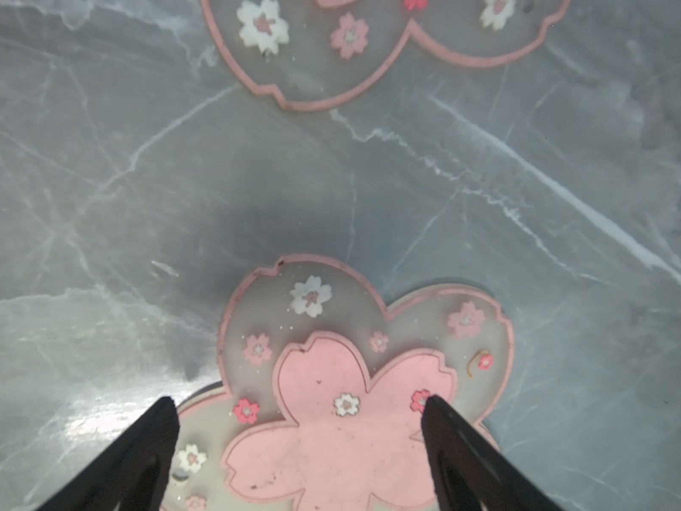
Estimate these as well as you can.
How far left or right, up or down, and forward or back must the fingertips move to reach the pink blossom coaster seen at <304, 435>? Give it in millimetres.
The pink blossom coaster seen at <304, 435> is 3 millimetres right, 29 millimetres down and 10 millimetres forward.
